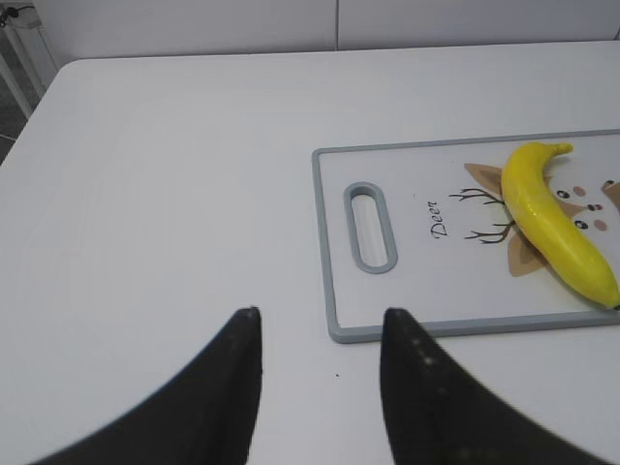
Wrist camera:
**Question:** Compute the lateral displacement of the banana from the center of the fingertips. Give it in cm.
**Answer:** right 19.0 cm

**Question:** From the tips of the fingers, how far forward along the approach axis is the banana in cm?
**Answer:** 26.4 cm

